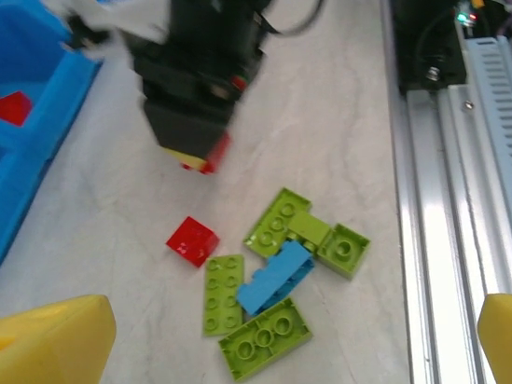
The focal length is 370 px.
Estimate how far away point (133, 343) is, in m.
0.299
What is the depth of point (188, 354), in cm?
28.8
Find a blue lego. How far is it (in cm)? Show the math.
Pixel: (274, 281)
Endpoints: (245, 309), (305, 250)
Span in pixels = sqrt((305 - 245)**2 + (309 - 250)**2) = 84 px
Physical span ~ 6.2 cm
Depth = focal length * physical span / span in pixels = 370 * 6.2 / 84 = 27.3 cm
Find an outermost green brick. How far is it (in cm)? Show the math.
Pixel: (278, 329)
Endpoints: (227, 363), (300, 316)
Span in pixels = sqrt((300 - 227)**2 + (363 - 316)**2) = 87 px
Physical span ~ 6.3 cm
Depth = focal length * physical span / span in pixels = 370 * 6.3 / 87 = 26.8 cm
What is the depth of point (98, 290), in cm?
32.8
